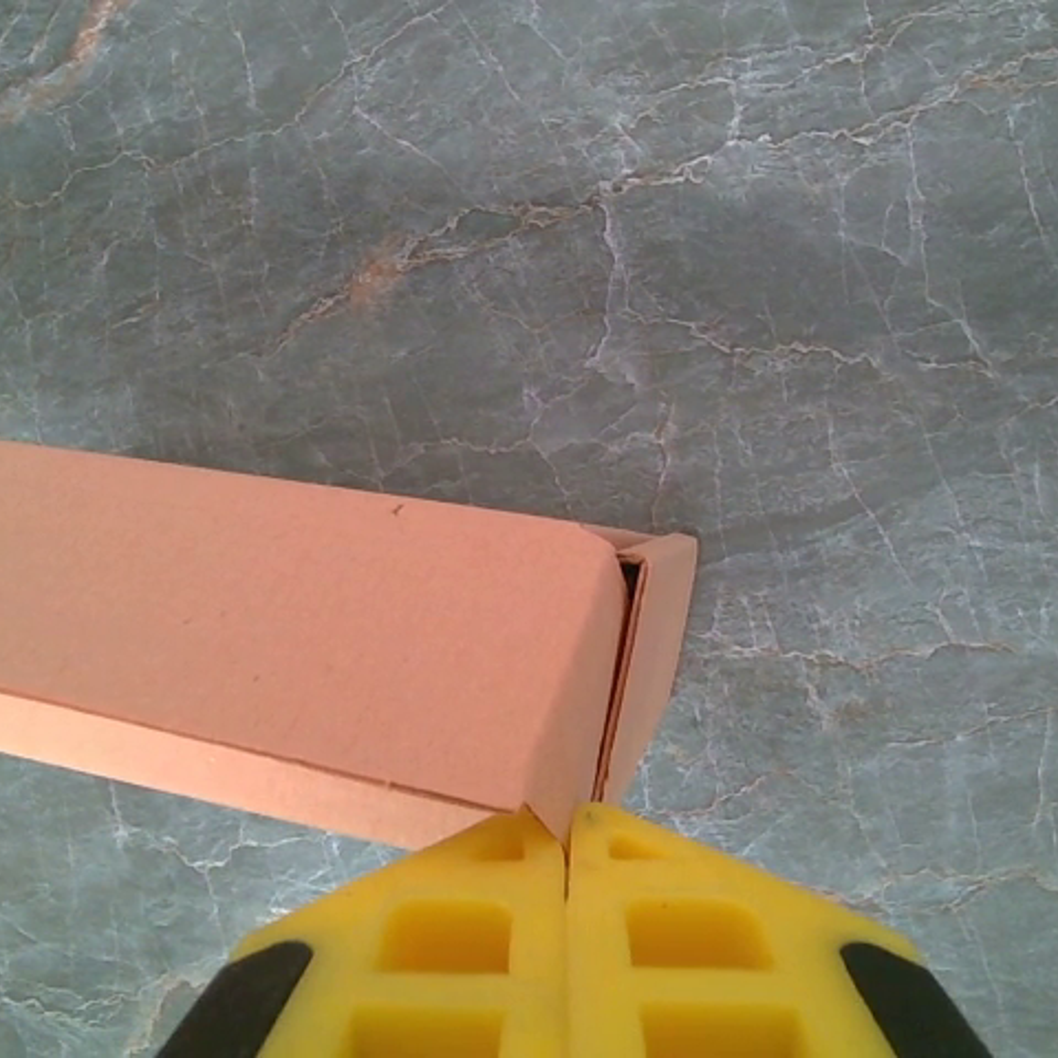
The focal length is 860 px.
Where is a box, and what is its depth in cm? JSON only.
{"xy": [375, 666], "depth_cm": 9.4}
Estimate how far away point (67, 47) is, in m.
0.241
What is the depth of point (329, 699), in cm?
9.2
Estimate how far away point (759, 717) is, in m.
0.200
